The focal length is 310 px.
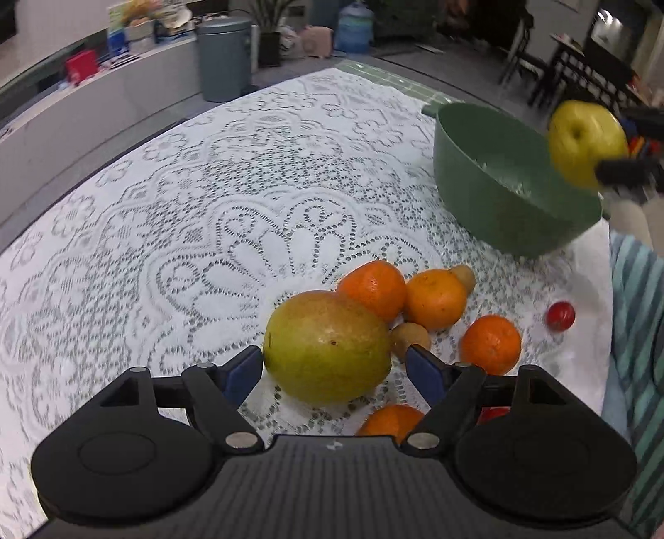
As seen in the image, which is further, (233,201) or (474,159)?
(474,159)

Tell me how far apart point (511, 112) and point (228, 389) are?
235.6 centimetres

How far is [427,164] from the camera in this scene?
319 mm

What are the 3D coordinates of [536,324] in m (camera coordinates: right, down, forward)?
(0.167, 0.039, 0.215)

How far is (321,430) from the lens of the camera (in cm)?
15.8

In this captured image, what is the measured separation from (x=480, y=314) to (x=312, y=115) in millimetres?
307

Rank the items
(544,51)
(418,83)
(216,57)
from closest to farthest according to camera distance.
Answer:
(418,83)
(216,57)
(544,51)

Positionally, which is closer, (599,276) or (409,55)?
(599,276)

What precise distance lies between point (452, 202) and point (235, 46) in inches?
52.33

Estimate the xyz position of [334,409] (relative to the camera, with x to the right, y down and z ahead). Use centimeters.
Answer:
(0.0, 7.5, 16.6)

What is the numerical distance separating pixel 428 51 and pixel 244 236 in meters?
3.316

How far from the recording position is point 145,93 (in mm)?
1023

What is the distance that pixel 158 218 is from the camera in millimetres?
234

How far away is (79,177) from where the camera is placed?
34.08 inches

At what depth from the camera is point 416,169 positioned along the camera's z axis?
0.310 metres

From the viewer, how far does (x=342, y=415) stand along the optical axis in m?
0.165

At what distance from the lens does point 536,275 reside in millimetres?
246

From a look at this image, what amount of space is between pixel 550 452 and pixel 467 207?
0.754 ft

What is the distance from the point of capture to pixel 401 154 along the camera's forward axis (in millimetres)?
323

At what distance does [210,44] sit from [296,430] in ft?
4.823

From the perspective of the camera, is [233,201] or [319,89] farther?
[319,89]

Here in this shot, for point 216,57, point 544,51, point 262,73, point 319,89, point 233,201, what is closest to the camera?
point 233,201

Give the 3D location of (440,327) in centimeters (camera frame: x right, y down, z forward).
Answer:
(6.7, 3.2, 18.6)
